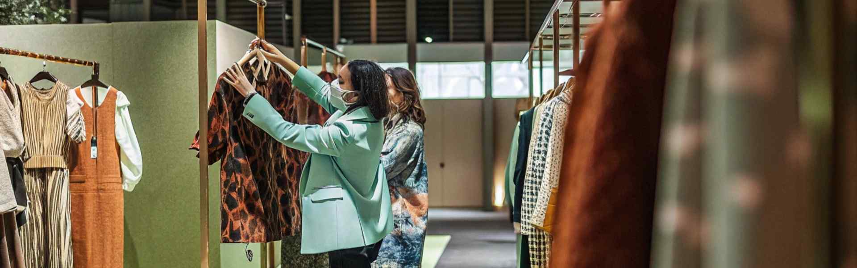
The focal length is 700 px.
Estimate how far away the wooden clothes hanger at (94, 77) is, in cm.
387.3
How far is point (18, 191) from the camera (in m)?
3.094
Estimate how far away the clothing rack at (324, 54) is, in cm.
432.4
